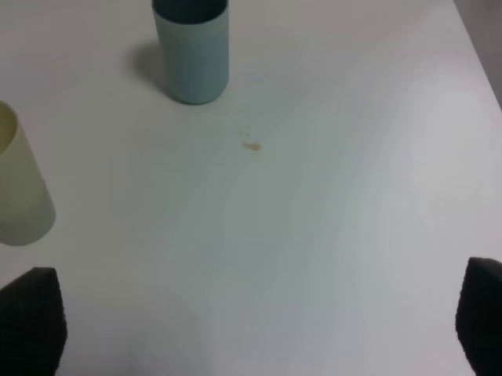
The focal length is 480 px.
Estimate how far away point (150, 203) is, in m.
0.417
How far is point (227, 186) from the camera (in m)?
0.432
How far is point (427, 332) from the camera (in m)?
0.357
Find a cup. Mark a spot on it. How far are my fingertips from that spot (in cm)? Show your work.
Where the fingertips would meet: pixel (262, 307), depth ≈ 12.0 cm
Cup: pixel (192, 27), depth ≈ 41.2 cm
Forward = object depth - fingertip depth = 41.2 - 12.0 = 29.2 cm
Right of the fingertips ≈ -5.4 cm
Down from the fingertips ≈ -16.9 cm
Straight-line distance = sqrt(forward^2 + right^2 + down^2) = sqrt(29.2^2 + (-5.4)^2 + (-16.9)^2) = 34.2 cm
